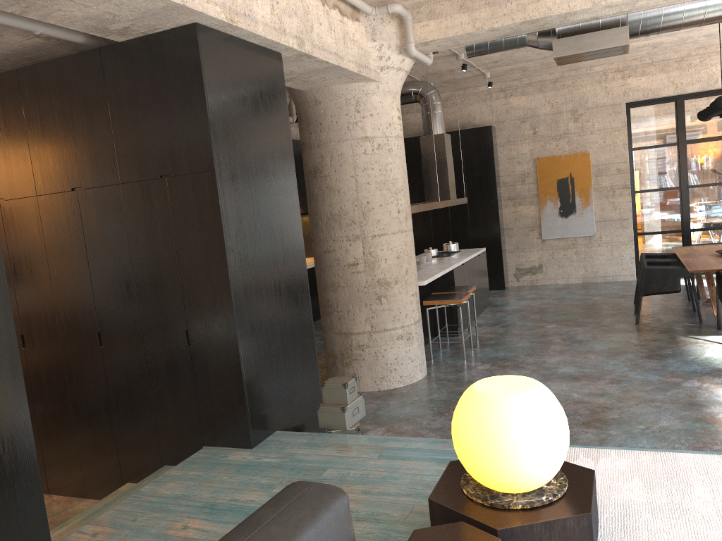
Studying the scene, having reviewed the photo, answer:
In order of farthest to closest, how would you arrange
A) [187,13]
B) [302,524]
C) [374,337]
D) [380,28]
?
[374,337], [380,28], [187,13], [302,524]

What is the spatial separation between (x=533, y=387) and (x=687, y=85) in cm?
993

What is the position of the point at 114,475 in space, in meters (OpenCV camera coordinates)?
(-1.71, 1.42, 4.35)

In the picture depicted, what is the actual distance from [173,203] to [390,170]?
9.23ft

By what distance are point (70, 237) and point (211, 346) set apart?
4.18 feet

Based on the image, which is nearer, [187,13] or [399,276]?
[187,13]

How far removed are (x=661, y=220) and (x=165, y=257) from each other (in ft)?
31.8

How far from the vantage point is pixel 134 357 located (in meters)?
4.13

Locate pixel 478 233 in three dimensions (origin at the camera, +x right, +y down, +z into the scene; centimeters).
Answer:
(219, -69, 1165)

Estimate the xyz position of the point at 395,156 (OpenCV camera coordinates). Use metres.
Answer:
(0.35, -1.14, 6.24)

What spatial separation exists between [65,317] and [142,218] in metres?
1.00

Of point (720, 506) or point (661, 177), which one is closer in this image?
point (720, 506)

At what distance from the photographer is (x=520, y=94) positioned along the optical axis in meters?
11.4

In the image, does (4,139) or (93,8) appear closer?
(93,8)

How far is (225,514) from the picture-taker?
10.0 feet

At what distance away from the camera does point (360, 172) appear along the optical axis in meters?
6.06

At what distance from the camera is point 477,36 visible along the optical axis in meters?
5.88

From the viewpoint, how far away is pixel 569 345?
722cm

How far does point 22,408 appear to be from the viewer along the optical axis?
7.79 feet

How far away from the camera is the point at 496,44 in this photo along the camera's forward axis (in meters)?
6.45

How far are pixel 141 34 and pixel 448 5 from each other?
3088 mm

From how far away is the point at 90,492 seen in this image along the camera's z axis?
4.46m

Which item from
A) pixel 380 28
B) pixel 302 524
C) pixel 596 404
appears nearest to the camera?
pixel 302 524
